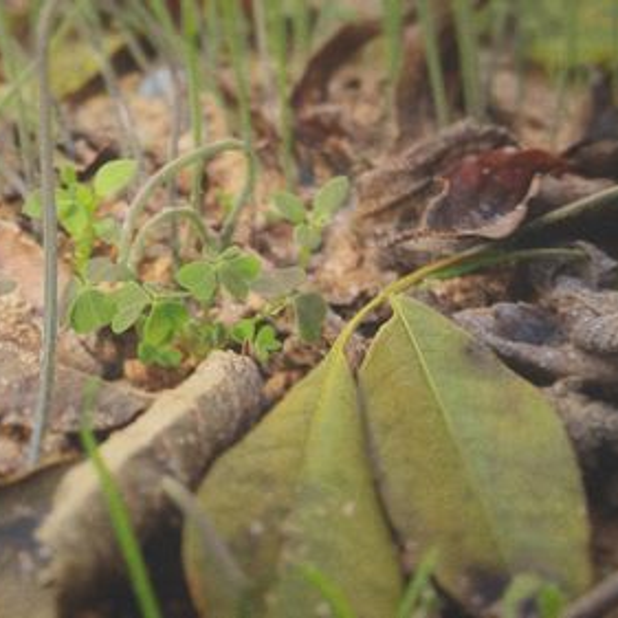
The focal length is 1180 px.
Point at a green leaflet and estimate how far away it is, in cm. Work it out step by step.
Position in the image: (471, 460)
Edge pixels: (392, 300), (568, 592)
Size in the image = sqrt((568 - 392)**2 + (592 - 300)**2) = 341 px
Real size ~ 5.3 cm
Depth = focal length * real size / size in the image = 1180 * 5.3 / 341 = 18.3 cm
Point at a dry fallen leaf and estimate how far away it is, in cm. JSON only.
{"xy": [14, 379], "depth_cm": 20.2}
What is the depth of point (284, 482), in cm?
18.4
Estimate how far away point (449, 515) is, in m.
0.178
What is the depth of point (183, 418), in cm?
18.7
